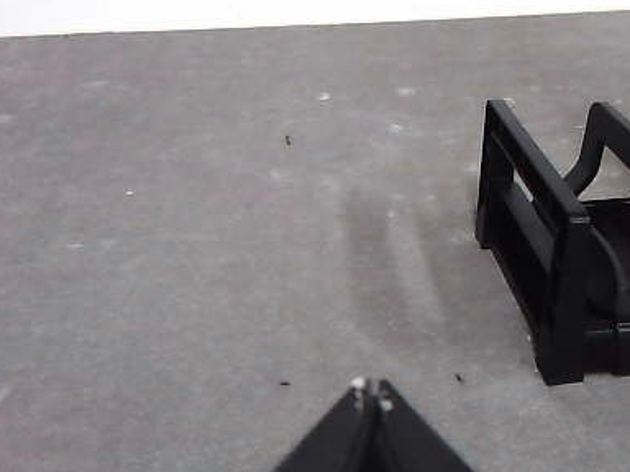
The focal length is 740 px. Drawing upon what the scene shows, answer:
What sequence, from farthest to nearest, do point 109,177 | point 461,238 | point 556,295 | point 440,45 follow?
1. point 440,45
2. point 109,177
3. point 461,238
4. point 556,295

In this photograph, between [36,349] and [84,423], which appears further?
[36,349]

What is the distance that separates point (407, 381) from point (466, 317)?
0.05m

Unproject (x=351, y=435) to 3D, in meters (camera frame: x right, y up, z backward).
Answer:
(0.005, -0.029, -0.106)

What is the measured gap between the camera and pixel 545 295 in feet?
0.94

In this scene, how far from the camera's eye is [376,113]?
559mm

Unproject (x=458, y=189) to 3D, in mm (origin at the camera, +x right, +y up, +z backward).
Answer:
(87, 29, -448)

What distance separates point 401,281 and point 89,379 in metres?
0.15

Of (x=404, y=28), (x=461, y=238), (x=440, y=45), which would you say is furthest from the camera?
(x=404, y=28)

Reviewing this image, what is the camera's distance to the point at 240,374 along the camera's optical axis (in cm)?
31.3

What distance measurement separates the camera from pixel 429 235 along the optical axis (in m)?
0.40

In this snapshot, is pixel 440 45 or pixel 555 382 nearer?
pixel 555 382

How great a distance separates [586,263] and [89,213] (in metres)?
0.29

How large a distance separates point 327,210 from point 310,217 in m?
0.01

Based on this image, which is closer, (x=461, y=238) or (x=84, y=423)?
(x=84, y=423)

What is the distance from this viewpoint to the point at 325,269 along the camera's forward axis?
0.38 m

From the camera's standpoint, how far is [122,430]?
0.951ft

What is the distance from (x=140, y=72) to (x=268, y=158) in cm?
21.9

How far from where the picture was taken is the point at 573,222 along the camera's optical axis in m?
0.26

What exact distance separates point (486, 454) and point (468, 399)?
0.03 meters

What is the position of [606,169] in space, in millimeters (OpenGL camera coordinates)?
(183, 42, -459)

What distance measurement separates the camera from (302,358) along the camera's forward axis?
320 millimetres

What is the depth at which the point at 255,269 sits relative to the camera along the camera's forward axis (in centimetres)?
38.2
